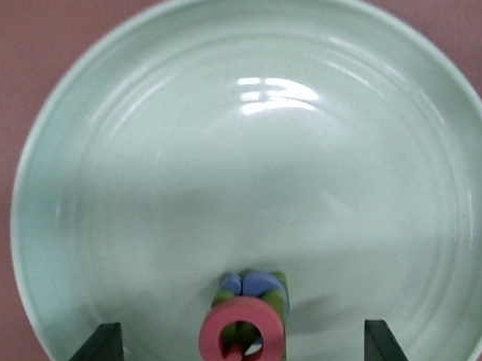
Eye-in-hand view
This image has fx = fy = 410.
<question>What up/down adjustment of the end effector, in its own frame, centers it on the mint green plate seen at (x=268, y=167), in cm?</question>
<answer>6.3 cm up</answer>
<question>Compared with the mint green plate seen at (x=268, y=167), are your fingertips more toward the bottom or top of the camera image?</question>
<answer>bottom</answer>
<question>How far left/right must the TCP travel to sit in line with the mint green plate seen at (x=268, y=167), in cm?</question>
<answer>1.0 cm right</answer>
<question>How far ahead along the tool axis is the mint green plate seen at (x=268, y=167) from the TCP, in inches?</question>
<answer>0.8 in</answer>
